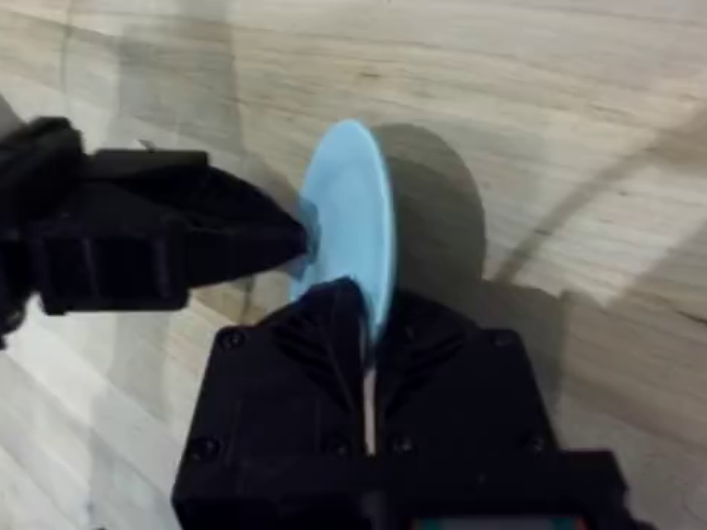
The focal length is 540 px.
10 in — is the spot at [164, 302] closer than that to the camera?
Yes
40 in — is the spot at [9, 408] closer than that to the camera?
Yes
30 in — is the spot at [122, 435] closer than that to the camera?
Yes
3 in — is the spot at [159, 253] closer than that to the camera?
No
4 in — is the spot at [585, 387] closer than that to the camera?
No
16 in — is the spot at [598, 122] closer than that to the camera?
Yes
